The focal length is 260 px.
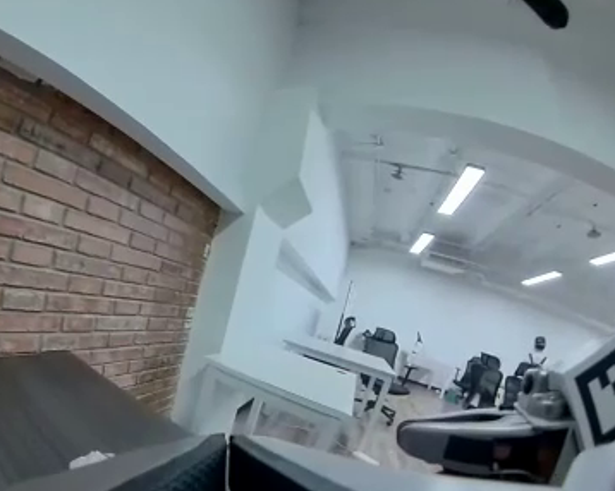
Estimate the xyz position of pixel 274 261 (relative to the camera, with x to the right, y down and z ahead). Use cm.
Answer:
(-19.4, 9.3, 154.1)

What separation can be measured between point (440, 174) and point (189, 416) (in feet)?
12.686

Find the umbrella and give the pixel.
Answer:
(88,459)

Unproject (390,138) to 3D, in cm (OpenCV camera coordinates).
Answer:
(98.8, -124.7, 313.1)

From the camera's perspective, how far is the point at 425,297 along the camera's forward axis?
505.7 cm

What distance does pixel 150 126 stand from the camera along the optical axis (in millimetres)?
627

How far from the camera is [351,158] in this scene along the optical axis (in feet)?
12.023

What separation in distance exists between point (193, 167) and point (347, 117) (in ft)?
3.467

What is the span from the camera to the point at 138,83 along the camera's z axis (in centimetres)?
56.5

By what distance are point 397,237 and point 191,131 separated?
202.01 inches

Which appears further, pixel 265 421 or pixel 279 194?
pixel 265 421

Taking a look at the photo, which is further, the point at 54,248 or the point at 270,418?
the point at 270,418

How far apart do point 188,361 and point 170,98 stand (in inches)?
44.04

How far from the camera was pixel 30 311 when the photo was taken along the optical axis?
39.6 cm

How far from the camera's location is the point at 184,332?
1079 mm

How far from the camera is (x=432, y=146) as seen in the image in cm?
308.6

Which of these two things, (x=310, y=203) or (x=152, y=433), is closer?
(x=152, y=433)

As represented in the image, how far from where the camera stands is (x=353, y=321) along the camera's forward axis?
4108 millimetres
